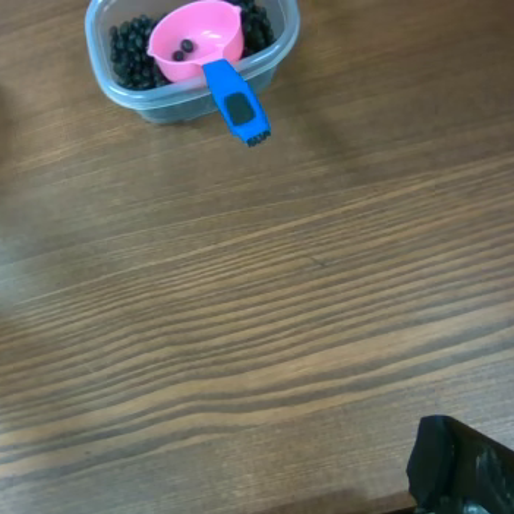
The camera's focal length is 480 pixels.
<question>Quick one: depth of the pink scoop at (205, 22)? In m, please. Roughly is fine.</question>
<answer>about 0.39 m</answer>
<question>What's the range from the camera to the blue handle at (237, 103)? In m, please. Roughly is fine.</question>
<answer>about 0.32 m</answer>
